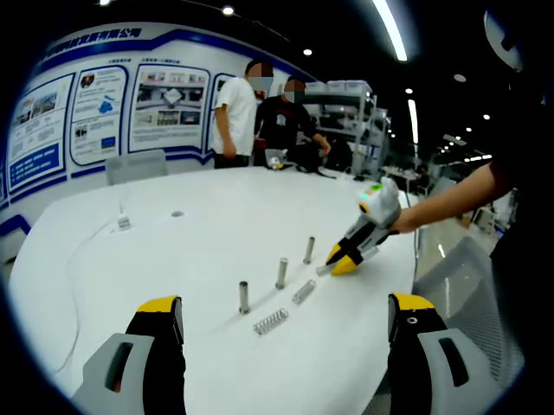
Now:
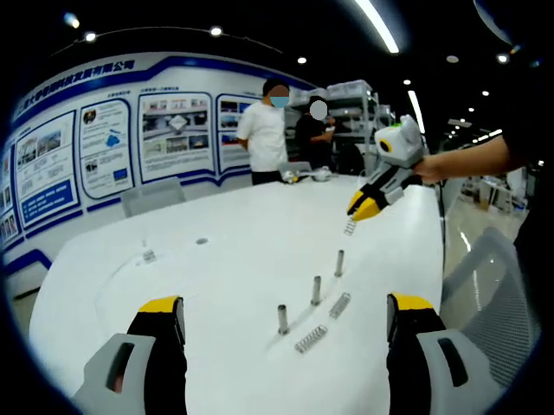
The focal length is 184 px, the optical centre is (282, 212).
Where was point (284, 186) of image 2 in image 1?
[267, 171]
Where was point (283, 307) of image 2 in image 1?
[245, 284]
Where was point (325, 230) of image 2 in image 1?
[301, 218]
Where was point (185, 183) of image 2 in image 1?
[170, 158]
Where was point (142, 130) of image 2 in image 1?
[136, 100]
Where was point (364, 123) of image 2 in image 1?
[358, 122]
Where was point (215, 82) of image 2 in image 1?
[216, 61]
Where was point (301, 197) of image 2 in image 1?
[282, 184]
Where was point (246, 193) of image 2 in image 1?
[229, 173]
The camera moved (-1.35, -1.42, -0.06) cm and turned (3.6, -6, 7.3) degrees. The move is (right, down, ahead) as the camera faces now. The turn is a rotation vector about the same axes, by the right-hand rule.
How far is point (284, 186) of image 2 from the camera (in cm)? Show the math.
Match in image 1: (267, 171)
Lens distortion: small
Corrected for the turn = (267, 171) rotated by (-3.6, 6, -7.3) degrees = (282, 184)
Shift in x = 282 - 284 = -2 px, too small to triangulate
Estimated depth ≈ 127.2 cm
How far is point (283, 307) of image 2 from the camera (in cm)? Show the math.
Match in image 1: (245, 284)
Lens distortion: too large to triangulate
Estimated depth ≈ 21.6 cm
